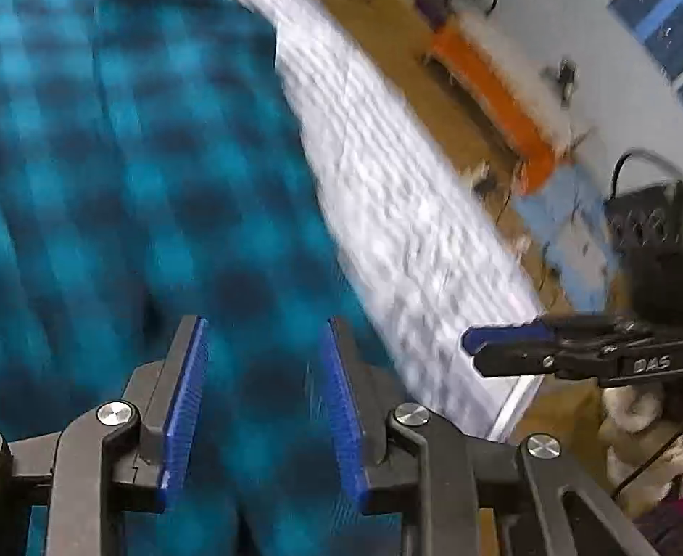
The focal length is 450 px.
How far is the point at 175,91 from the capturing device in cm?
28.2

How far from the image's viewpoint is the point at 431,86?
73.23 inches

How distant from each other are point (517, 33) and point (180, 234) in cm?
397.4

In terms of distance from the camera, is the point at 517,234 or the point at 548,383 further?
the point at 517,234

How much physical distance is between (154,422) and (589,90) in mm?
4075

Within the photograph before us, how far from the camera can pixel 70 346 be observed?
0.185 meters

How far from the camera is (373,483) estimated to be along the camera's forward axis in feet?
0.247

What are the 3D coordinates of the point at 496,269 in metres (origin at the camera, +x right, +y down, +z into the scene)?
(0.196, -0.006, 0.538)

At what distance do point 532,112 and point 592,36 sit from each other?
219.0 cm

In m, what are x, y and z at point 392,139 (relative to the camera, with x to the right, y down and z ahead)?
(0.066, -0.167, 0.526)

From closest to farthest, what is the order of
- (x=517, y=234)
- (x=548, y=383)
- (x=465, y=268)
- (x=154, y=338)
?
(x=154, y=338), (x=465, y=268), (x=548, y=383), (x=517, y=234)

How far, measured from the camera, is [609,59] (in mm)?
2937

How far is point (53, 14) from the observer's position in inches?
10.51

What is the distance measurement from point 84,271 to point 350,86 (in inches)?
16.64

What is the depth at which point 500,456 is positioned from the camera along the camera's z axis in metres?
0.081

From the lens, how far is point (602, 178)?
11.072ft

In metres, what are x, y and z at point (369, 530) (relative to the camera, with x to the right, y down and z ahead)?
(0.024, 0.162, 0.252)

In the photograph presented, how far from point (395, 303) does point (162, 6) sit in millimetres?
329

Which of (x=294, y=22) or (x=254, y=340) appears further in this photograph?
(x=294, y=22)

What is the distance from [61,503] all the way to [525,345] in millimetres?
232

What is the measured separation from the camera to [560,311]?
1.526 m

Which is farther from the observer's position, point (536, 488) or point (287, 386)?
point (287, 386)

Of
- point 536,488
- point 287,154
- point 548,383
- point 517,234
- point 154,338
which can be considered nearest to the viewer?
point 536,488
